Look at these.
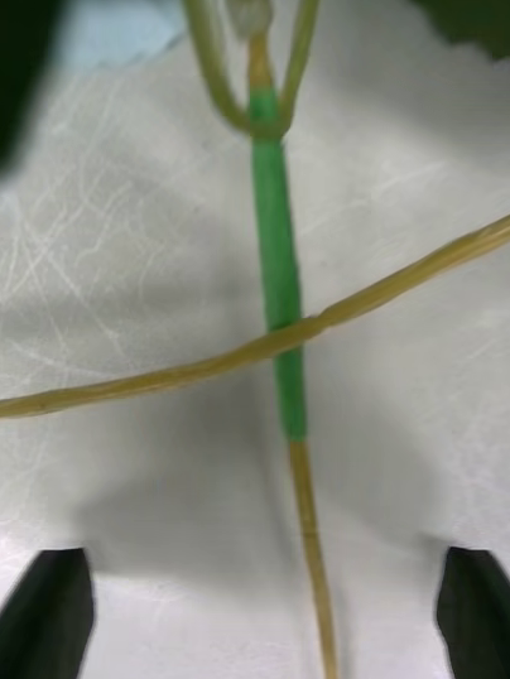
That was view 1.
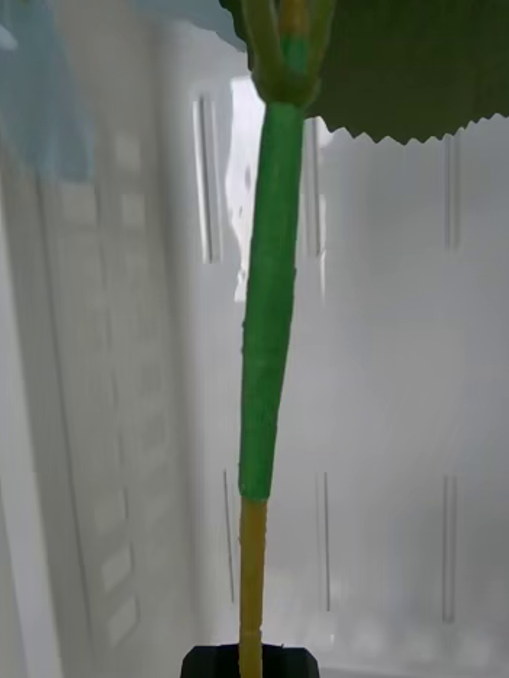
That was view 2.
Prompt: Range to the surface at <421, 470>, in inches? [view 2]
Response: approx. 10.3 inches

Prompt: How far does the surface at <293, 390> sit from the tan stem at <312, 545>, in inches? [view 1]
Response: approx. 1.6 inches

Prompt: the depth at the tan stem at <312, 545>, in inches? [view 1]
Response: approx. 4.5 inches

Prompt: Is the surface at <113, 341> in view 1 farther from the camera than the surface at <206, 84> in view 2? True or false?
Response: false

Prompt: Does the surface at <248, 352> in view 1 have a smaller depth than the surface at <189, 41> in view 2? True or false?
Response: true

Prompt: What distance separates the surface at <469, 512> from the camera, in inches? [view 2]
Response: approx. 10.2 inches

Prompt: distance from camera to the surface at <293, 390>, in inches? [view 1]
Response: approx. 4.0 inches

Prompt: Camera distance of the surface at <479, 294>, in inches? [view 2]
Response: approx. 9.9 inches

